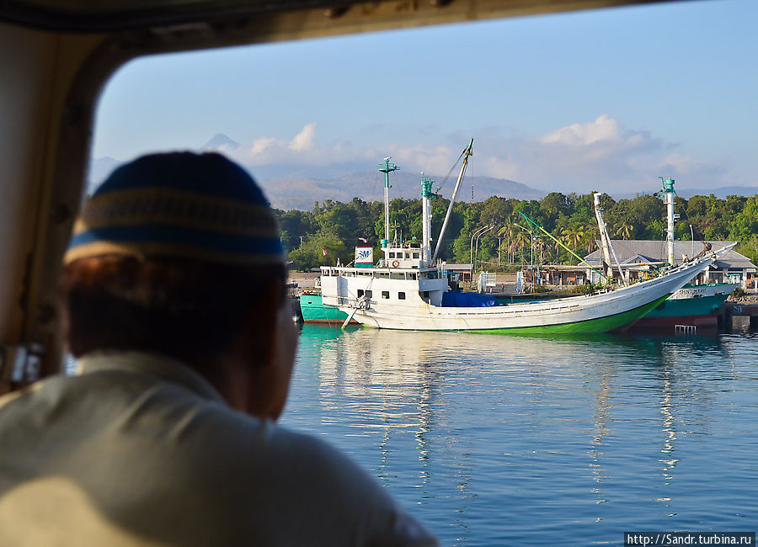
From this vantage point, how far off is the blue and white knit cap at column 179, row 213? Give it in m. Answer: 1.163
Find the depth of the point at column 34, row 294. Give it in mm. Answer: 1229
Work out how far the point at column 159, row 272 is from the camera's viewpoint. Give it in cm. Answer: 116.2
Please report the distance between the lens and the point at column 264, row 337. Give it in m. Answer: 1.166
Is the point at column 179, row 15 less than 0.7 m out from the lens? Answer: no
